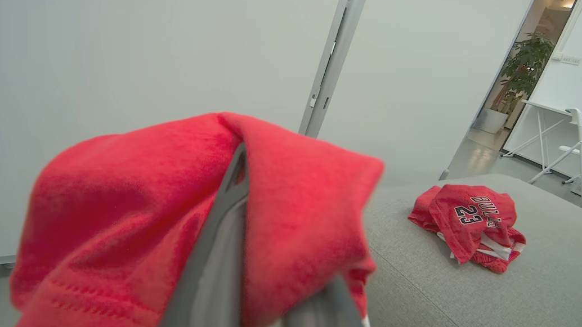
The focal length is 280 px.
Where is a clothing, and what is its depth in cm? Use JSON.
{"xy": [462, 213], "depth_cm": 44.5}
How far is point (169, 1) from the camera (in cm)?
48.7
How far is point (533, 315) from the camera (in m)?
0.355
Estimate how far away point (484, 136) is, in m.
4.014
